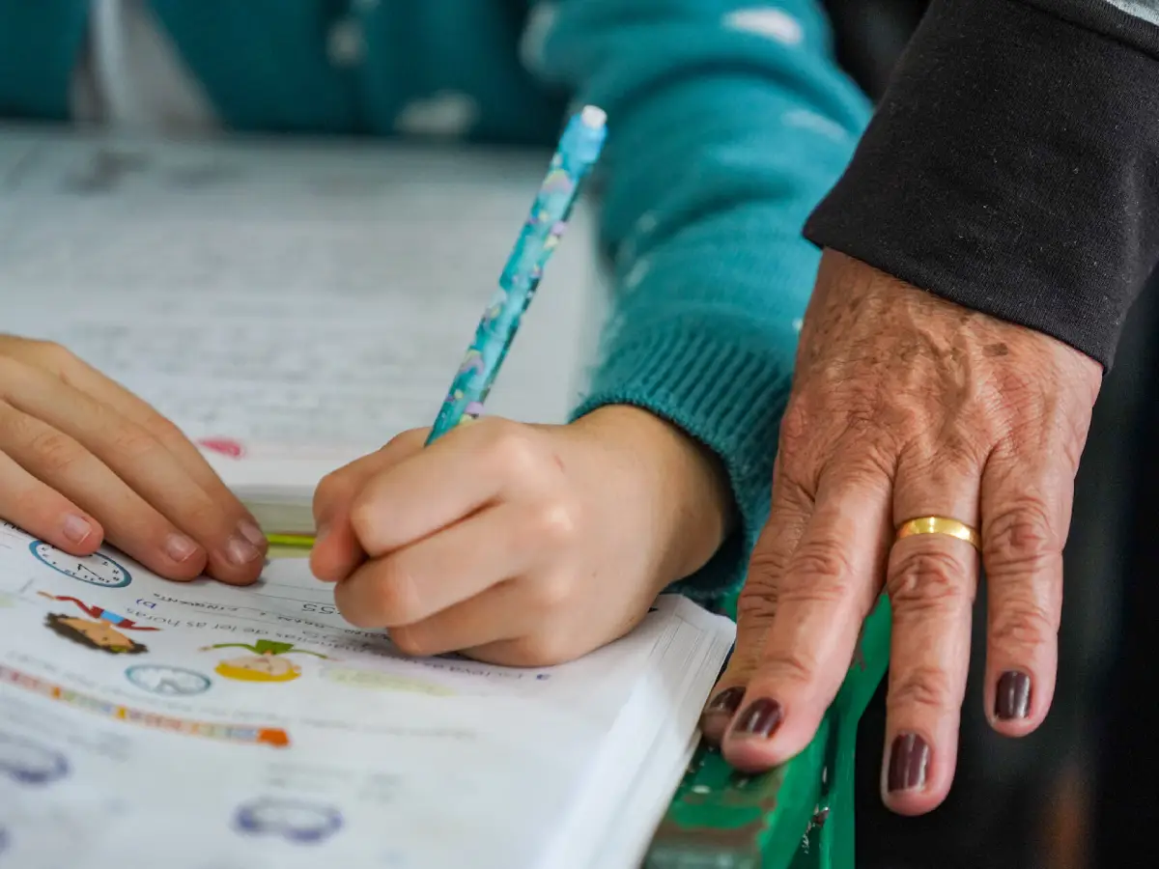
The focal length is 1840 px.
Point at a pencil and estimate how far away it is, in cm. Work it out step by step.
Pixel: (523, 270)
Endpoints: (434, 441), (598, 108)
Apparent size = √((598 − 434)² + (441 − 108)²) = 371 px
True size ≈ 9.3 cm
Depth = focal length × true size / apparent size = 1840 × 9.3 / 371 = 46.1 cm
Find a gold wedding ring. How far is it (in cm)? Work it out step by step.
Pixel: (940, 529)
Endpoints: (902, 523), (980, 535)
Apparent size = √((980 − 902)² + (535 − 523)²) = 79 px
True size ≈ 1.9 cm
Depth = focal length × true size / apparent size = 1840 × 1.9 / 79 = 44.3 cm
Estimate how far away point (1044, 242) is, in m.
0.463
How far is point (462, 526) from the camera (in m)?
0.415
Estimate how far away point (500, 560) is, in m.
0.417
